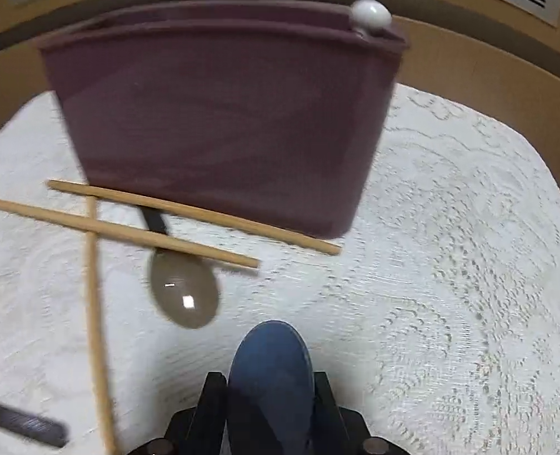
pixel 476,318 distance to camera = 151 mm.
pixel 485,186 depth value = 227 mm.
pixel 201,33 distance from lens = 119 mm.
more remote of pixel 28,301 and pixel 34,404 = Pixel 28,301.
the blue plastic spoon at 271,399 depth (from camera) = 98 mm.
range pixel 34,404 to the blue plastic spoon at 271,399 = 113 mm.
